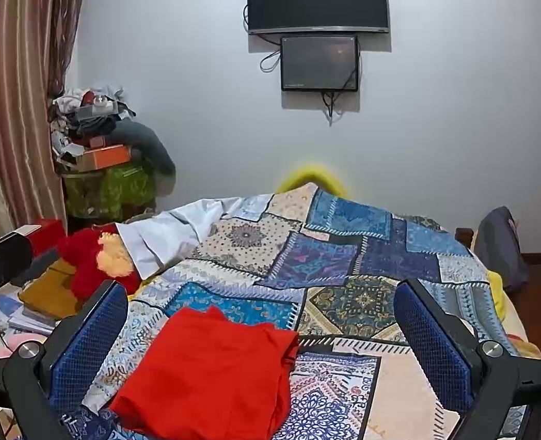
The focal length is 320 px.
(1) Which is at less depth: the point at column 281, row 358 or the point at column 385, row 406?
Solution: point at column 385, row 406
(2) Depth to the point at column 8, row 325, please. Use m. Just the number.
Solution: 0.633
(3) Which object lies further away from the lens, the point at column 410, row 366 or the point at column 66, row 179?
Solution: point at column 66, row 179
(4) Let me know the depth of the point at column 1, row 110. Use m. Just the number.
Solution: 1.238
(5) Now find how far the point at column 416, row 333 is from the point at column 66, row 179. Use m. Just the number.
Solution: 1.974
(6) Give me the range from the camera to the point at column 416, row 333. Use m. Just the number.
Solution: 0.097
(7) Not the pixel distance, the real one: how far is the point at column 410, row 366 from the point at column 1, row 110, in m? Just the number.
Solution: 2.092
